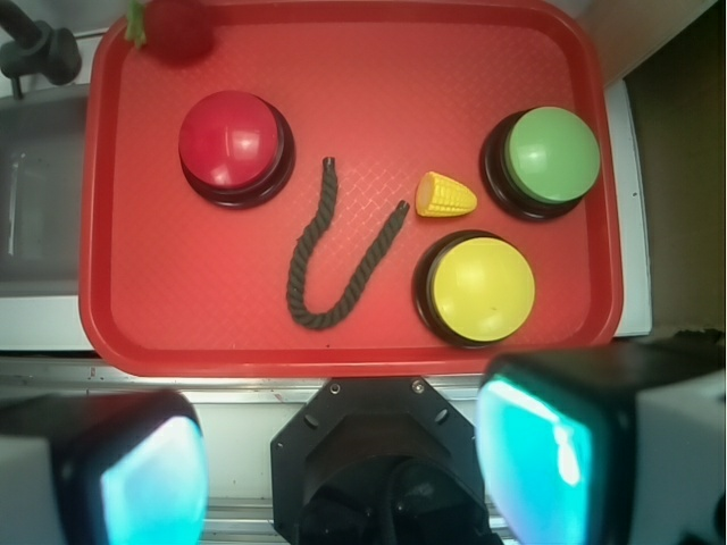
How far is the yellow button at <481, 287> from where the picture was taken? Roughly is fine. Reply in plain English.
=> Roughly 25 cm.
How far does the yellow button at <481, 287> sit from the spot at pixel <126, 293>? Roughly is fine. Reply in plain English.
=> Looks like 26 cm.
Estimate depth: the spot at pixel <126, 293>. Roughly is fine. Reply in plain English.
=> I'd say 28 cm.
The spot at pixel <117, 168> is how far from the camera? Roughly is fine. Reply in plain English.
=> Approximately 28 cm.
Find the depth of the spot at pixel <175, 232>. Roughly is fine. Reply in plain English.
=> The camera is 28 cm from the spot at pixel <175, 232>.
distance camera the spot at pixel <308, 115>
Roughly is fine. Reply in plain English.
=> I'd estimate 29 cm.
